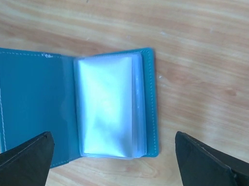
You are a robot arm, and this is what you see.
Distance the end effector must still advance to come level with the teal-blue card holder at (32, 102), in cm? 3.3 cm
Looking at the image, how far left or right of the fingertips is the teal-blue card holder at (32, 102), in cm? 6.1 cm to the left
